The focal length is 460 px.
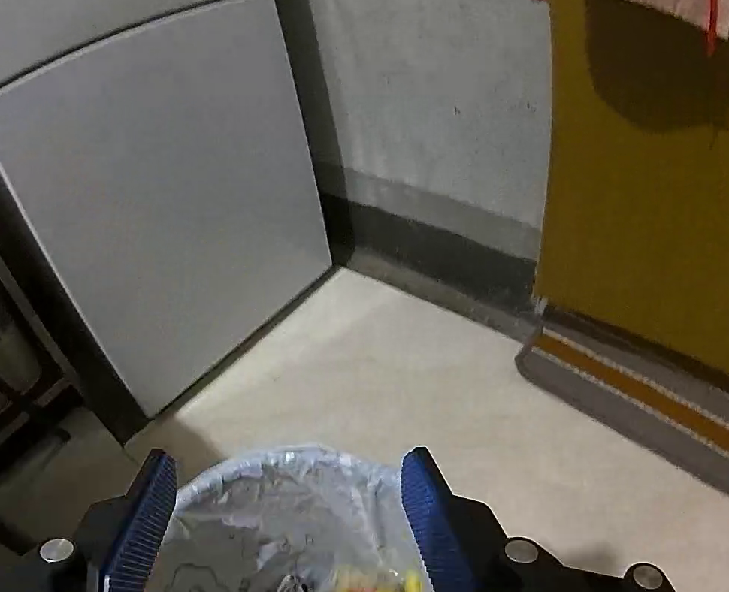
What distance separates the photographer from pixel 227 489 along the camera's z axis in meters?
0.359

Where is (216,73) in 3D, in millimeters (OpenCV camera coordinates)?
(-207, -341, 614)

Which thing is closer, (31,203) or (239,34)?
(31,203)

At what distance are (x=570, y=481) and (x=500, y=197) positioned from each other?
0.468m

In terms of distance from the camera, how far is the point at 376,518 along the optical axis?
382 millimetres

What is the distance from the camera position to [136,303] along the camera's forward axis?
0.633 m

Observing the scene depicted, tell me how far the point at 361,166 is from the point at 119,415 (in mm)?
674

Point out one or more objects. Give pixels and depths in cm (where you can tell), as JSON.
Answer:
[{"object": "clear plastic bag", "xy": [207, 500]}, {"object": "mustard-yellow door", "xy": [695, 207]}, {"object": "grey fridge", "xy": [131, 132], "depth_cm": 53.9}, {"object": "striped mat", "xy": [680, 410], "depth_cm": 65.2}]

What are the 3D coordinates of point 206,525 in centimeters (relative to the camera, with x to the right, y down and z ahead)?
(-13.3, 20.0, 35.1)

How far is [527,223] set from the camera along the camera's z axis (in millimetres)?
760

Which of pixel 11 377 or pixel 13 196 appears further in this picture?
pixel 11 377

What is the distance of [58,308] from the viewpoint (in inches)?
23.78

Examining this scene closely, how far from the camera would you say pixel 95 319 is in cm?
58.3

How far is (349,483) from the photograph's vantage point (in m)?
0.372

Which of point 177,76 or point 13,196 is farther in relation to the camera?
point 177,76

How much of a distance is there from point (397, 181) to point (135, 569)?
86.5 centimetres

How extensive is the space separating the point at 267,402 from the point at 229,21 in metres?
0.629

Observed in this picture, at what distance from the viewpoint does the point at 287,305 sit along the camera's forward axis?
3.118ft
